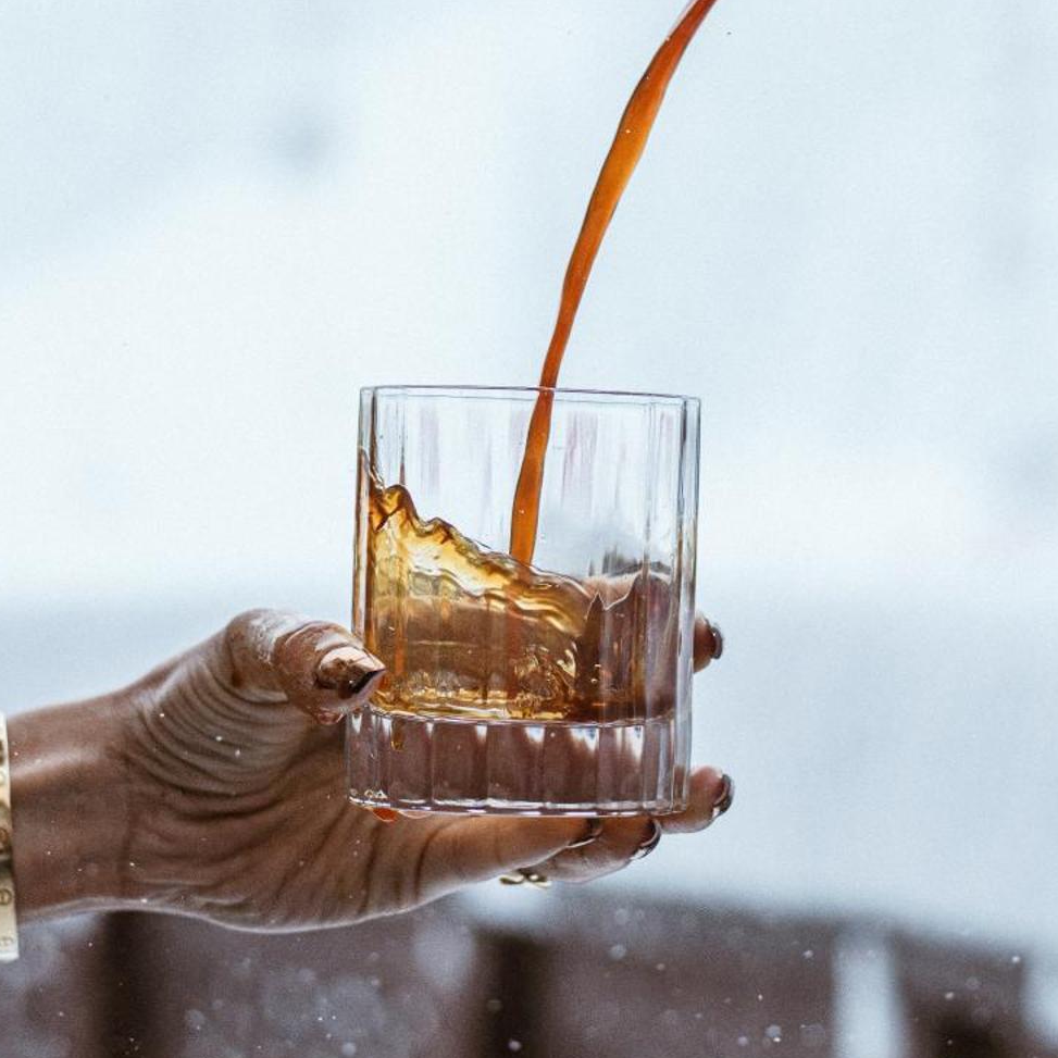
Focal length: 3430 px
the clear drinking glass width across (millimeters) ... 74
